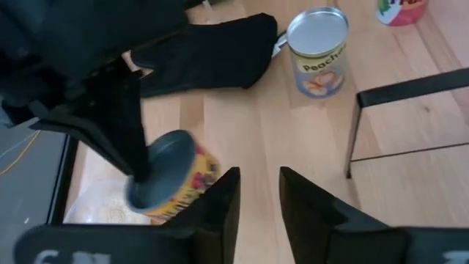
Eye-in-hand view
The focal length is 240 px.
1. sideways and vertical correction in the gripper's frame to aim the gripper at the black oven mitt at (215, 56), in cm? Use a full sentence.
The in-plane displacement from the gripper axis to the black oven mitt at (215, 56) amounts to 4.7 centimeters to the left and 4.3 centimeters up.
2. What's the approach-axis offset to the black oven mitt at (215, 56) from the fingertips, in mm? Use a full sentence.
Along the gripper's pointing direction, the black oven mitt at (215, 56) lies ahead of the fingertips by 333 millimeters.
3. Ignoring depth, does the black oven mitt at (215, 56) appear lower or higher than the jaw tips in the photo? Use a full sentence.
In the photo, the black oven mitt at (215, 56) appears higher than the jaw tips.
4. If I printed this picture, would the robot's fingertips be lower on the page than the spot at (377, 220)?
No.
